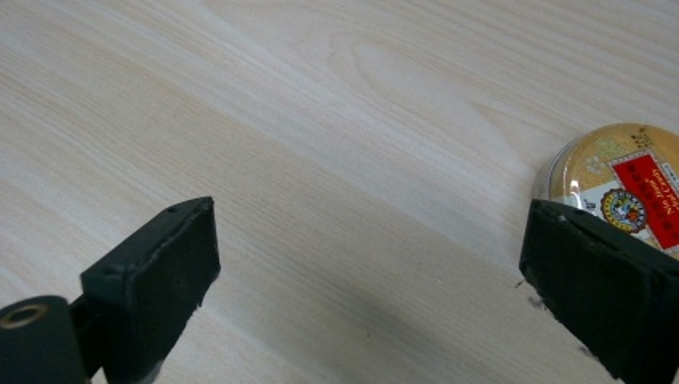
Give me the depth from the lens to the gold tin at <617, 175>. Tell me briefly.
Somewhere near 0.142 meters.
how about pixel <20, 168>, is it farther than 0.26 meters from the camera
nope
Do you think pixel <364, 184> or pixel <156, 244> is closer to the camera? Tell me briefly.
Pixel <156, 244>.
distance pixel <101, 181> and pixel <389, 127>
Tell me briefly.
Estimated: 0.140 meters.
